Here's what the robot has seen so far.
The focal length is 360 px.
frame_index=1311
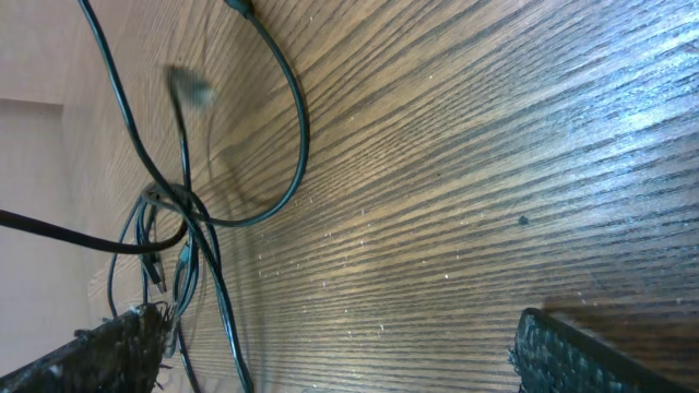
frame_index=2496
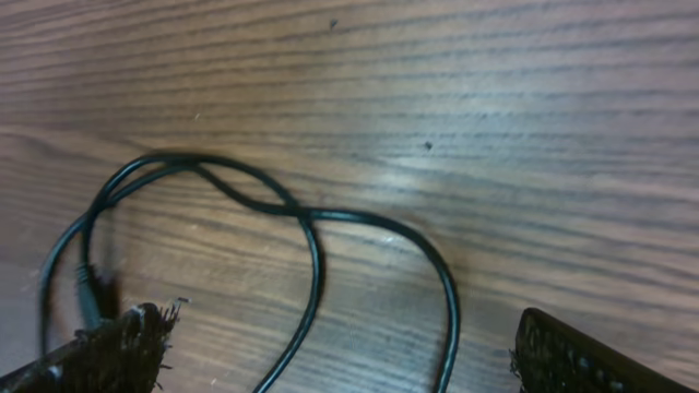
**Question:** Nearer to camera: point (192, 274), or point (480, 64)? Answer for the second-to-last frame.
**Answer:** point (480, 64)

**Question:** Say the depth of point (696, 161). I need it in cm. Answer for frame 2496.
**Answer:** 12.7

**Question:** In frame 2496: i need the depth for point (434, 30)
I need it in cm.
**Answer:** 15.1

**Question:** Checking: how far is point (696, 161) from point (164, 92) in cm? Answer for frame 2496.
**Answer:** 23.4

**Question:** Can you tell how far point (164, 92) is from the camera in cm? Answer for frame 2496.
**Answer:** 18.6

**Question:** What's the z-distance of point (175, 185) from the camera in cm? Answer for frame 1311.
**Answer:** 30.2

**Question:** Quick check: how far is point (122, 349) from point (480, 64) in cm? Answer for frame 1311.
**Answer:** 12.5

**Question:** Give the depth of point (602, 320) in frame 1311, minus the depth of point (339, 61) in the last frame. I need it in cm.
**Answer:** -6.5

